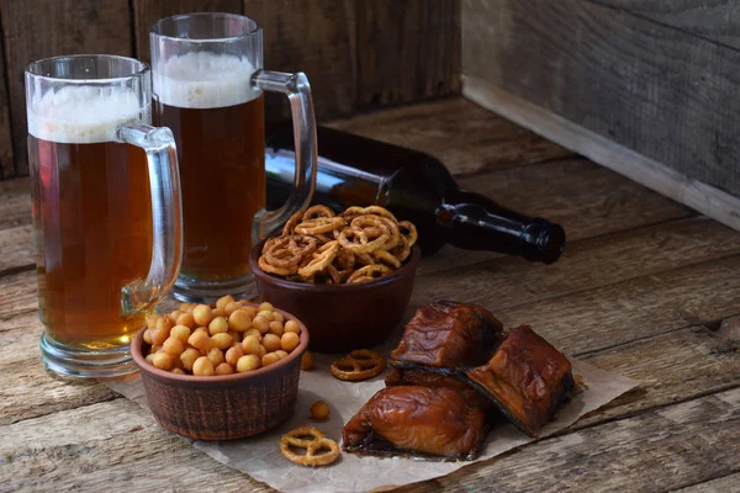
**Give me the width of the bowl of roasted chickpea located at (221, 367), please.**
That'd be about 9.2 cm.

**Give me the width of the glass beer mug located at (100, 208), please.**
That'd be about 8.7 cm.

**What depth does the camera see the bowl of roasted chickpea located at (221, 367) at?**
The depth is 97.5 cm.

**Tell me the distance from the viewpoint to the glass beer mug located at (100, 208).**
Its depth is about 102.3 cm.

**real length of the glass beer mug located at (100, 208)?**
I'd say 19.2 cm.

**The length of the pile of pretzels is what?**
around 10.1 cm

